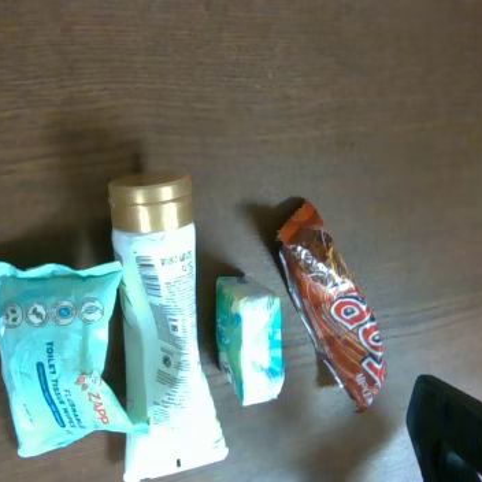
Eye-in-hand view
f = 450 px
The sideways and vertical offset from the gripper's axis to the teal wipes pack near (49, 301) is 8.1 centimeters left and 6.7 centimeters down.
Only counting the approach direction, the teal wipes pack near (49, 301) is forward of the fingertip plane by 14.2 centimeters.
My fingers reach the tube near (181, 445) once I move 0.7 centimeters left, 18.4 centimeters down and 14.3 centimeters forward.
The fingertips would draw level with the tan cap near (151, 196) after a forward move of 16.0 centimeters.
